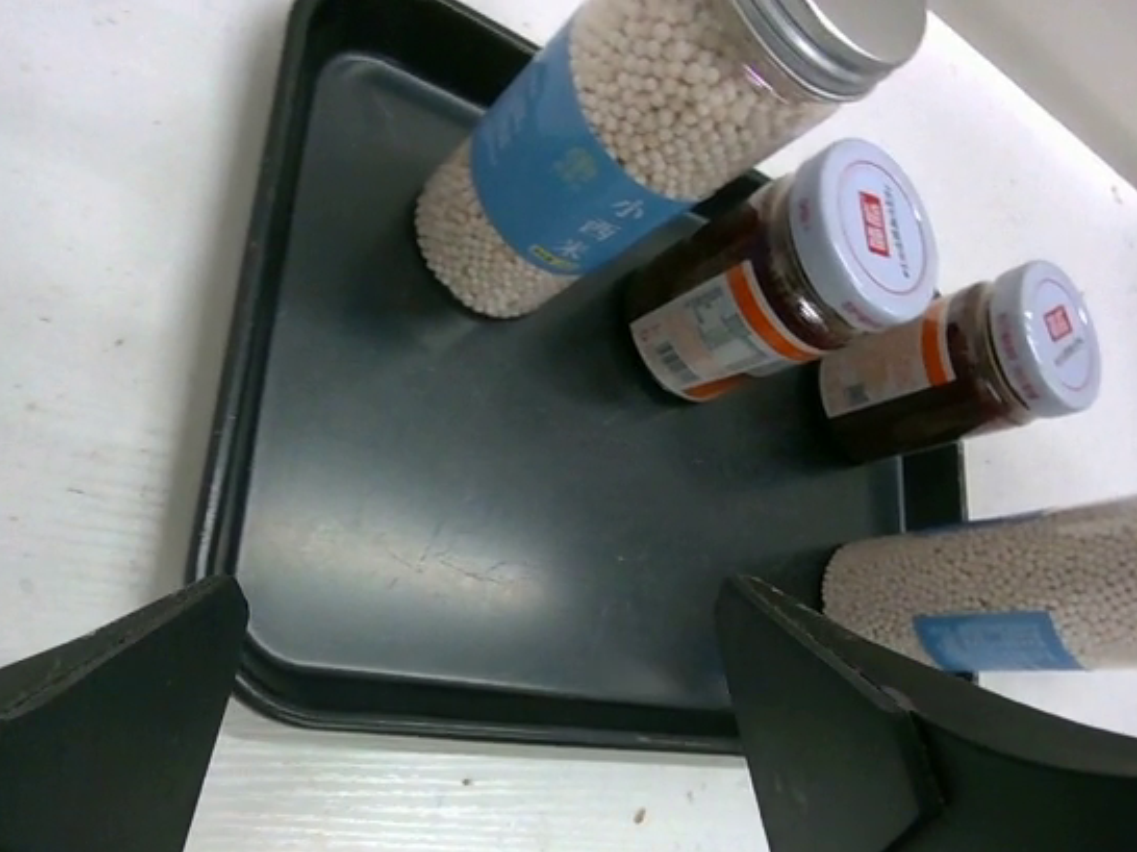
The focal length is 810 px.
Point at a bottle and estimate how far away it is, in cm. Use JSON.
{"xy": [821, 263], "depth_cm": 24.5}
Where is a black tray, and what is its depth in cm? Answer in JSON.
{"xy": [479, 534], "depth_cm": 27.0}
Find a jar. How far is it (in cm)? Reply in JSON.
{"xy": [1002, 353], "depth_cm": 30.2}
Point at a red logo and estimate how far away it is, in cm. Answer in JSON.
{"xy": [873, 211], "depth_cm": 25.5}
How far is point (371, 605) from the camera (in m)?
0.246
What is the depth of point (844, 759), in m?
0.097
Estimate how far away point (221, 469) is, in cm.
20.7
